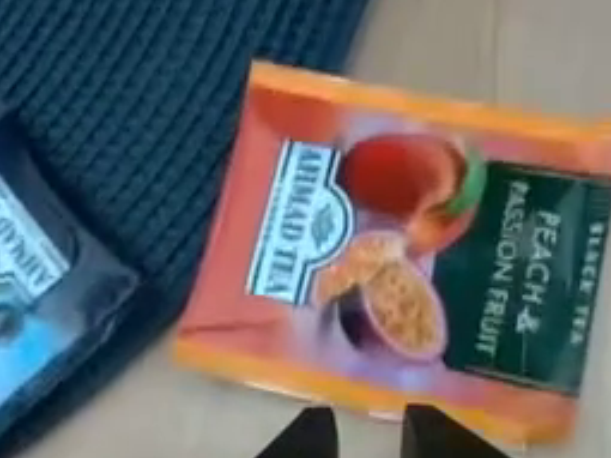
1. The orange tea sachet at x=401, y=276 is how far from the camera? A rough figure will do.
~150 millimetres
2. How wide does the hand have to open to take the orange tea sachet at x=401, y=276? A rough figure will do.
~75 millimetres
